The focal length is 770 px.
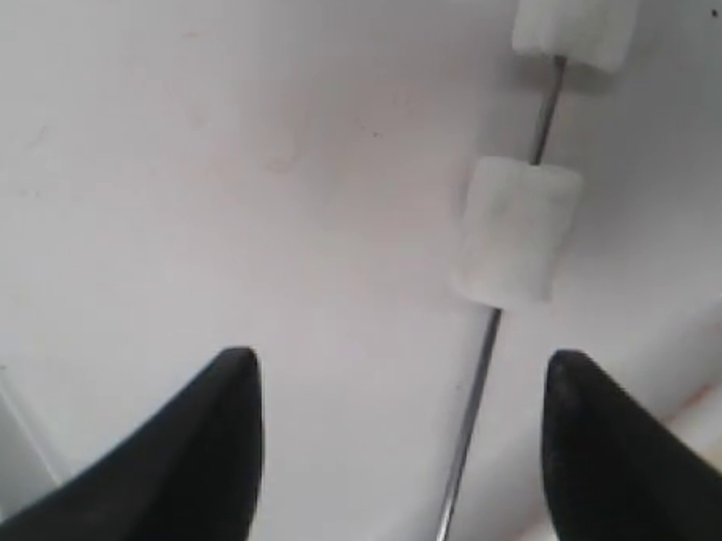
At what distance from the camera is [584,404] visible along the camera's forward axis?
0.322 ft

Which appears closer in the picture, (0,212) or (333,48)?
(333,48)

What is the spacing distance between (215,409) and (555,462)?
0.047 meters

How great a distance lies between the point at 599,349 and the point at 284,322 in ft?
0.210

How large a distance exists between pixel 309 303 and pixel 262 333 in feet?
0.040

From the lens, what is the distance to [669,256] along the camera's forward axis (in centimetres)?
14.5

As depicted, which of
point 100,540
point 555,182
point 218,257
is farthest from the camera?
point 218,257

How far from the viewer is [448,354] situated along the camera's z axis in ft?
0.514

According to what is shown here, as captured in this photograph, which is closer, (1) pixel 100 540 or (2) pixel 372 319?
(1) pixel 100 540

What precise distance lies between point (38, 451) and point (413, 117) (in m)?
0.111

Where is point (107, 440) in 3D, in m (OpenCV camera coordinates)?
(-0.055, 0.037, 0.177)

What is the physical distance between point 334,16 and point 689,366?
0.322ft

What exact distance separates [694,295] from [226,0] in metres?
0.112

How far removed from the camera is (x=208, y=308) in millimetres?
169

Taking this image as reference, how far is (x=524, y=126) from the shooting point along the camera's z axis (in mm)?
150

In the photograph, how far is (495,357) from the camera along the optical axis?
0.155 metres

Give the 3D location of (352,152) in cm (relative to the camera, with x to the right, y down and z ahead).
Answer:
(-0.2, -2.4, 15.9)

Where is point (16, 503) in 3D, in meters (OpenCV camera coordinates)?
(-0.074, 0.050, 0.179)

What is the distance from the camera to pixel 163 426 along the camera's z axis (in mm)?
93

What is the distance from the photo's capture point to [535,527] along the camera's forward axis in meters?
0.153

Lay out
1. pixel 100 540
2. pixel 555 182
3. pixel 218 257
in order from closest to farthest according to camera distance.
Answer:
pixel 100 540
pixel 555 182
pixel 218 257

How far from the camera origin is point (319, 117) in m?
0.161

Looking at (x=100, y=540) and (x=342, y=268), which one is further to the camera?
(x=342, y=268)
